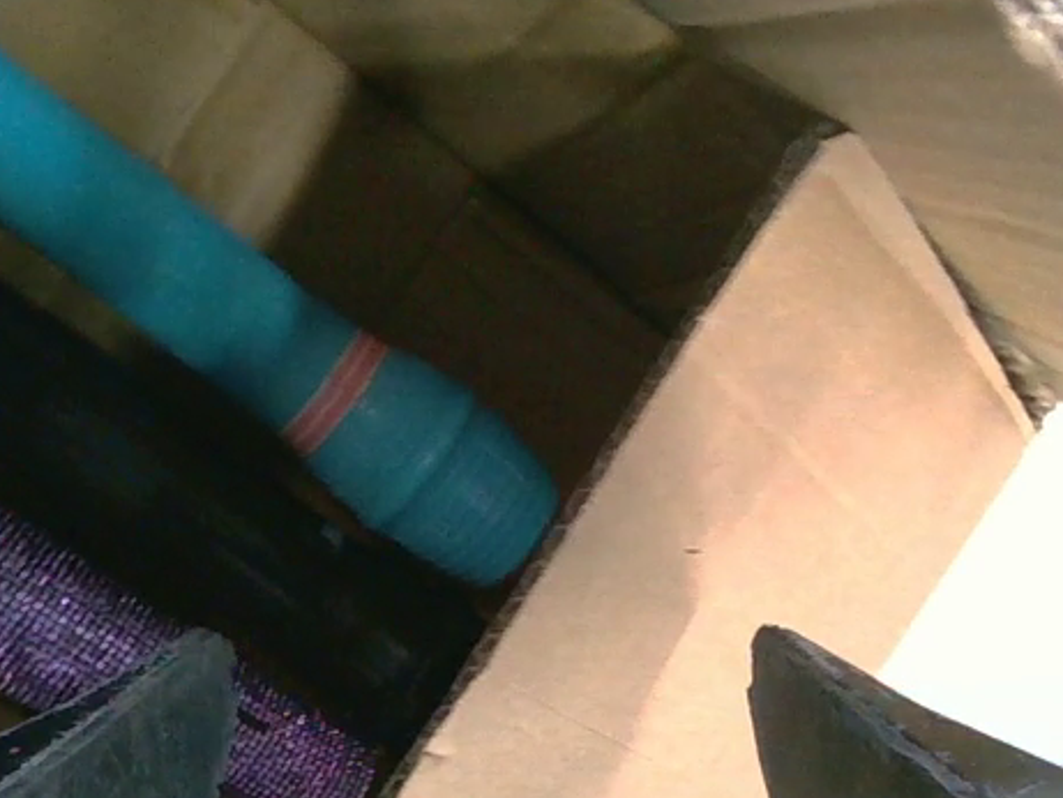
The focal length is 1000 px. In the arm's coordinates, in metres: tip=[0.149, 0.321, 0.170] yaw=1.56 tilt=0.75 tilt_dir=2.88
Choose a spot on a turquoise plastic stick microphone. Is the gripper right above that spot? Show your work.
Turquoise plastic stick microphone: at (416, 455)
Spot straight below the gripper: (491, 655)
Offset right in the picture ≈ 0.005 m (measured in the arm's xy plane; from this camera angle, the point appears left of the landing spot)
Offset up in the picture ≈ 0.023 m
Picture right, in the arm's axes = (cos(yaw), sin(yaw)) = (cos(1.56), sin(1.56)) = (0.011, 1.000)
Picture up, in the arm's axes = (-sin(yaw), cos(yaw)) = (-1.000, 0.011)
Move = offset right * picture right + offset up * picture up = 0.005 * (0.011, 1.000) + 0.023 * (-1.000, 0.011) = (-0.023, 0.005) m
New position = tip + move = (0.149, 0.321) + (-0.023, 0.005) = (0.126, 0.326) m
Length of the move = sqrt((-0.023)^2 + 0.005^2) = 0.024 m
Lined up (within 0.02 m)? 0.024 >= 0.02, so no
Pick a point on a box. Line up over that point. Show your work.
Box: at (748, 305)
Spot straight below the gripper: (491, 655)
Offset right in the picture ≈ 0.037 m
Offset up in the picture ≈ 0.052 m
Picture right, in the arm's axes = (cos(yaw), sin(yaw)) = (cos(1.56), sin(1.56)) = (0.011, 1.000)
Picture up, in the arm's axes = (-sin(yaw), cos(yaw)) = (-1.000, 0.011)
Move = offset right * picture right + offset up * picture up = 0.037 * (0.011, 1.000) + 0.052 * (-1.000, 0.011) = (-0.052, 0.038) m
New position = tip + move = (0.149, 0.321) + (-0.052, 0.038) = (0.097, 0.359) m
Length of the move = sqrt((-0.052)^2 + 0.038^2) = 0.064 m
Lined up before the move (within 0.02 m)? 0.064 >= 0.02, so no
